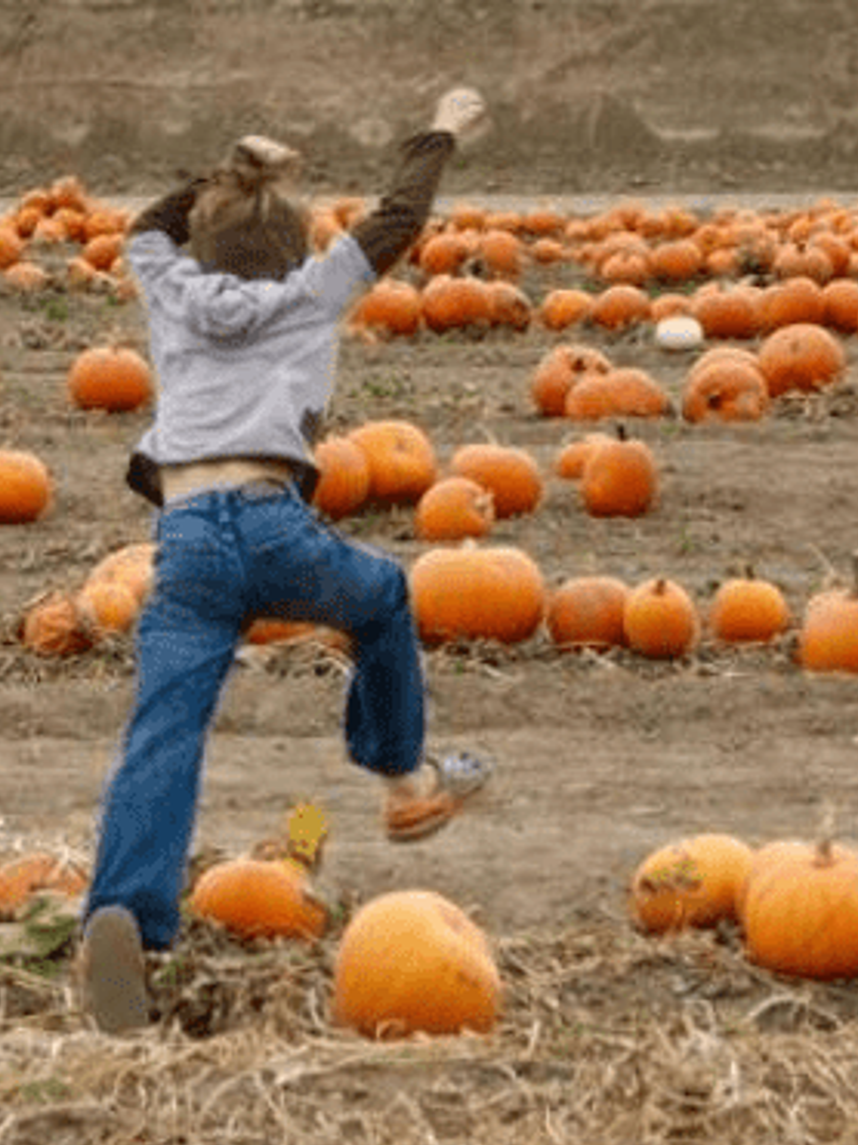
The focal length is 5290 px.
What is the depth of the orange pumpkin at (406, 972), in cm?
1007.3
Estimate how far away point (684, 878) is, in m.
11.229
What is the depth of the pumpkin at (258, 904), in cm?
1117.5
